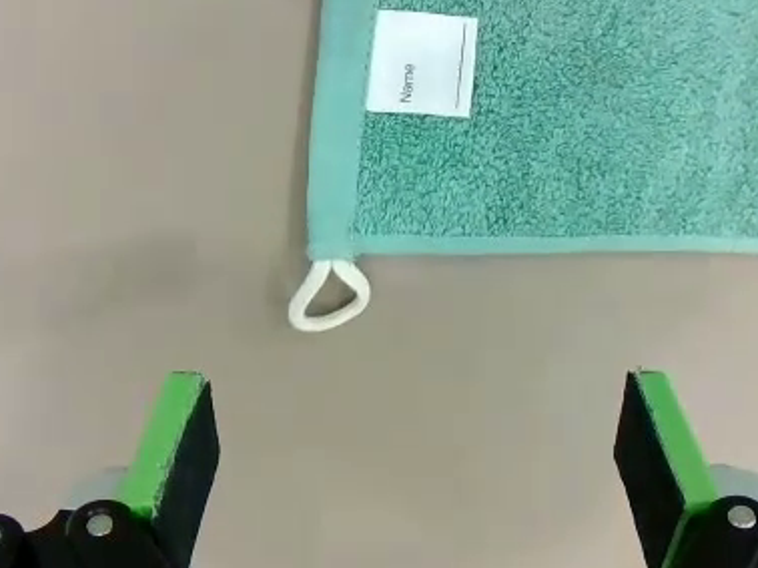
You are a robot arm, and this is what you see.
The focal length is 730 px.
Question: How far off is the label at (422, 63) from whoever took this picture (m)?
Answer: 0.227m

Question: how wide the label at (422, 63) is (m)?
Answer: 0.033m

